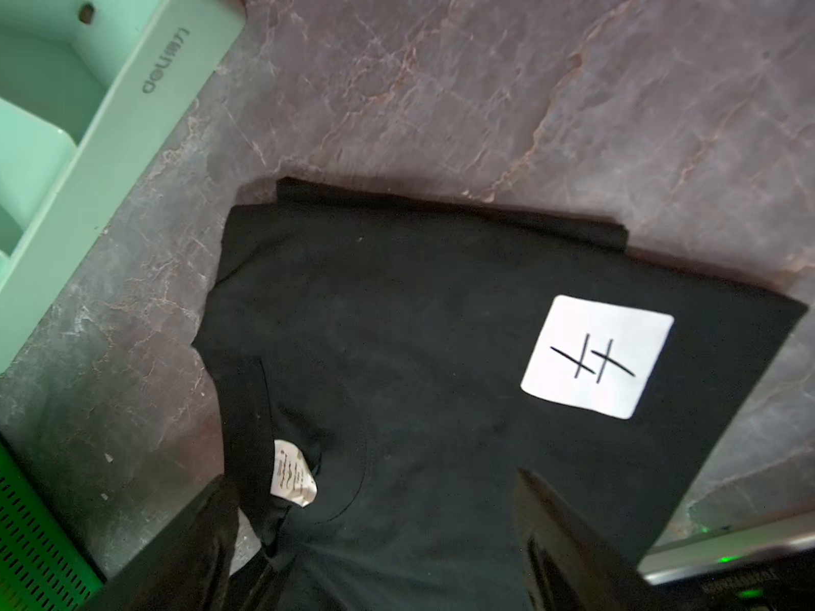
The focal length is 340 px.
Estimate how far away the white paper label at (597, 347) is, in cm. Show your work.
Actual size: about 4.8 cm
Edge pixels: (582, 408), (609, 304)
Size in the image = sqrt((609 - 582)^2 + (408 - 304)^2) = 107 px
Distance = focal length * actual size / size in the image = 340 * 4.8 / 107 = 15.3 cm
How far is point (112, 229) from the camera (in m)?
0.207
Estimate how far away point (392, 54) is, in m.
0.146
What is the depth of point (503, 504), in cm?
19.0
